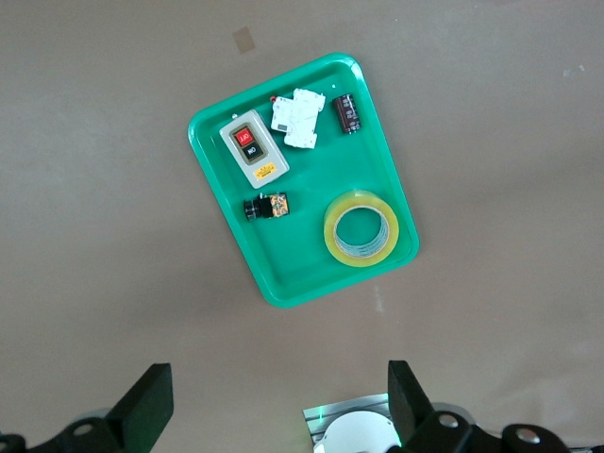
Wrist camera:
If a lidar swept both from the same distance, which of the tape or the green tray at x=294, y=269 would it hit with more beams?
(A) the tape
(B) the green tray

(B) the green tray

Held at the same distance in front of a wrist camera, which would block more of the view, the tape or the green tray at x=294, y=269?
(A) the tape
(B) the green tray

(B) the green tray

